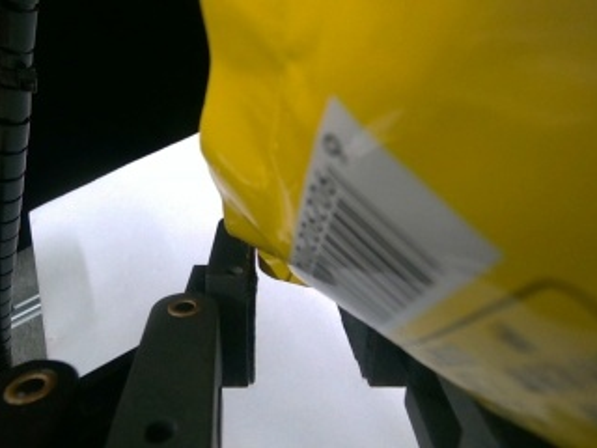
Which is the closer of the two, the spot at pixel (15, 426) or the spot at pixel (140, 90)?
the spot at pixel (15, 426)

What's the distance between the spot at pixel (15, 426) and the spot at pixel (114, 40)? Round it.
0.75 m

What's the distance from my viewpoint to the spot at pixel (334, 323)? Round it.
0.24 m

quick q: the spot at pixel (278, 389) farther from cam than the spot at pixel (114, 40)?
no

